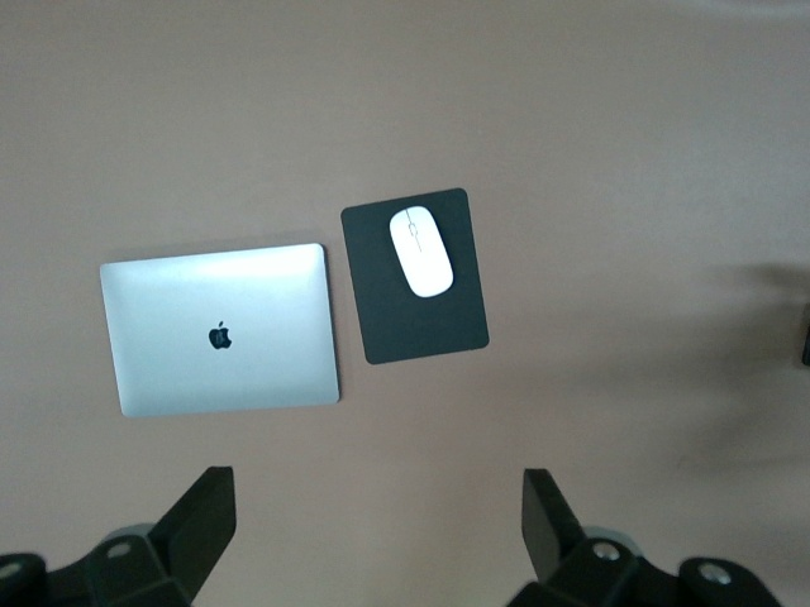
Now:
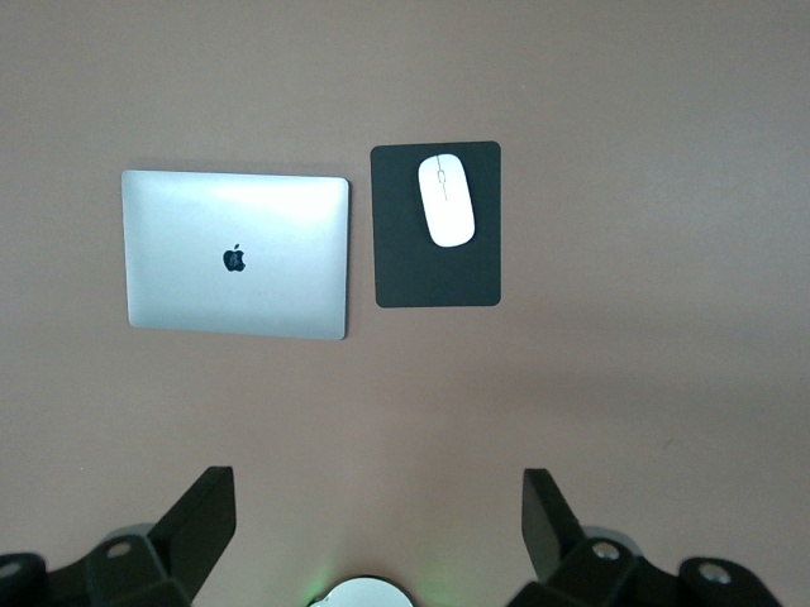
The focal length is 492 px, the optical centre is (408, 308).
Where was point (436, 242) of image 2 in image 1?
[416, 293]
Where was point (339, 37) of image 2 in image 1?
[295, 109]
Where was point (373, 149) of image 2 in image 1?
[343, 211]
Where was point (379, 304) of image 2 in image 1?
[369, 361]
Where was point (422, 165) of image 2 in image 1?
[392, 220]
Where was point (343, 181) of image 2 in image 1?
[317, 246]
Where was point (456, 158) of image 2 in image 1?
[425, 209]
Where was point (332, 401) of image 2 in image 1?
[336, 465]
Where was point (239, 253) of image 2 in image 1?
[224, 330]
